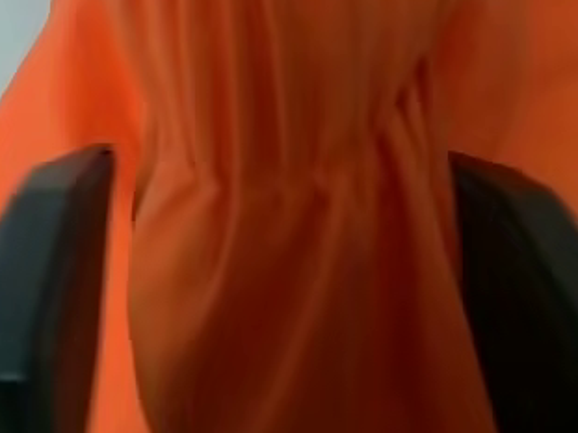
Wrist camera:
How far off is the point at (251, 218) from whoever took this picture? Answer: The point at (251, 218) sits about 7 centimeters away.
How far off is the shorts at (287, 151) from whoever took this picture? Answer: The shorts at (287, 151) sits about 7 centimeters away.
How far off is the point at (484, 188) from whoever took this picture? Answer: The point at (484, 188) sits about 8 centimeters away.
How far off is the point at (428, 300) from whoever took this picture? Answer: The point at (428, 300) sits about 8 centimeters away.
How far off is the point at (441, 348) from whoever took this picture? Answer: The point at (441, 348) sits about 8 centimeters away.
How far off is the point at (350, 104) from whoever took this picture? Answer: The point at (350, 104) sits about 7 centimeters away.
